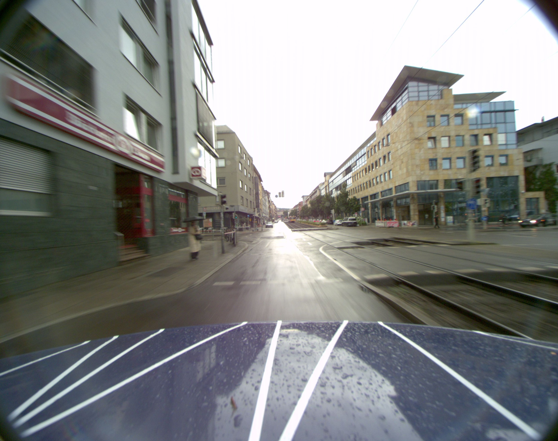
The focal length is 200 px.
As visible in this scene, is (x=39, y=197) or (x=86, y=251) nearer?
(x=39, y=197)

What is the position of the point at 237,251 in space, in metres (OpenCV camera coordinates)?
(-2.43, 1.63, 11.26)

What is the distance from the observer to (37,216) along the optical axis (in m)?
5.14

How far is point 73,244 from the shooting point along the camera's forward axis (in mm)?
5745

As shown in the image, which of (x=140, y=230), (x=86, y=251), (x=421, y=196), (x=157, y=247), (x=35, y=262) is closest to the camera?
(x=35, y=262)

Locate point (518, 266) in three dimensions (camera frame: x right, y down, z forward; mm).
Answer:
(7108, 1296, 5837)

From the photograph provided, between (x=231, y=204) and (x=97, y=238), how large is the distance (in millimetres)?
26765

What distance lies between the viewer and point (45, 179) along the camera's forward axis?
5238mm

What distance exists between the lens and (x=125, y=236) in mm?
8753

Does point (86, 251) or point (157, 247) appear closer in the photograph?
point (86, 251)

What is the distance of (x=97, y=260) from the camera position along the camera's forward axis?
6336 millimetres

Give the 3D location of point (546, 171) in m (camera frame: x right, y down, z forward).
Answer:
(46.41, -8.81, 34.10)

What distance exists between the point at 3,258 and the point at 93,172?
10.6ft

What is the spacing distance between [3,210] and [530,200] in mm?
51326

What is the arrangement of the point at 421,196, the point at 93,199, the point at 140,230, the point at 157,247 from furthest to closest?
the point at 421,196
the point at 157,247
the point at 140,230
the point at 93,199

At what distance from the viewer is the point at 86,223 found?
244 inches

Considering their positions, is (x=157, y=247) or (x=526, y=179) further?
(x=526, y=179)

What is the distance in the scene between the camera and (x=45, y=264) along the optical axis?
4931mm

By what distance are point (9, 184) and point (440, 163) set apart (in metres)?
40.5

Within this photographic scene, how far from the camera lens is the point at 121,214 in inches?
319

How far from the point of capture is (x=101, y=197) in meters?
6.72

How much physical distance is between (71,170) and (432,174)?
126 ft

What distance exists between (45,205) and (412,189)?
3673cm
